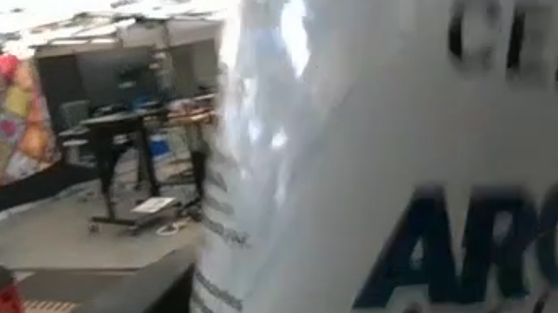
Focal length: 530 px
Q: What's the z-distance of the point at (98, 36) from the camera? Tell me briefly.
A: Its depth is about 4.77 m.
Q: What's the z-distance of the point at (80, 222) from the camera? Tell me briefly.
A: Its depth is about 4.61 m.
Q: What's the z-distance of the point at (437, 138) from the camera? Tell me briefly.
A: Its depth is about 0.06 m.
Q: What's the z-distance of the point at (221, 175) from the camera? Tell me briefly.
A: Its depth is about 0.07 m.
